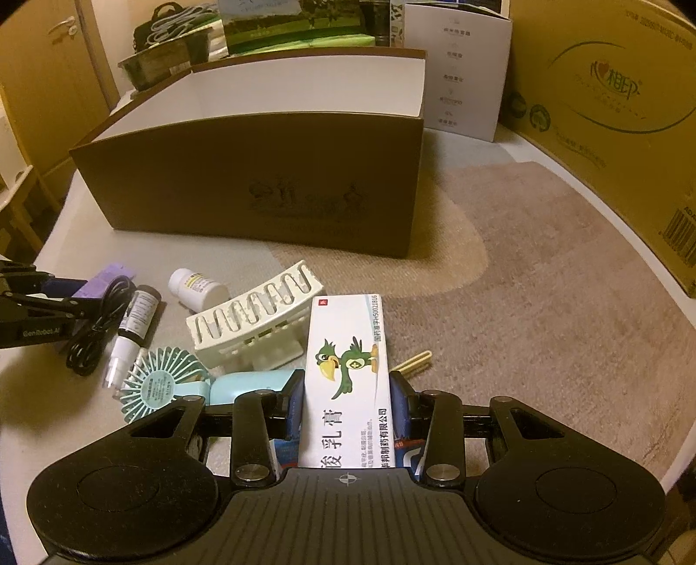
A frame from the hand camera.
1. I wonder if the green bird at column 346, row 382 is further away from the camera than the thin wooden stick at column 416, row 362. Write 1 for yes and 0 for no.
0
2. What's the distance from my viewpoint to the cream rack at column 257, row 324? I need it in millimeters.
Around 180 millimeters.
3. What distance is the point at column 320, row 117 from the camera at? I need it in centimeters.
Around 17.1 centimeters.
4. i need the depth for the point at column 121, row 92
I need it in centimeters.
Around 115.4 centimeters.
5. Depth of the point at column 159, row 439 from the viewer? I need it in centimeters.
Around 6.2 centimeters.
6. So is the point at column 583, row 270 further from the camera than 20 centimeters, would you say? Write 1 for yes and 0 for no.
1
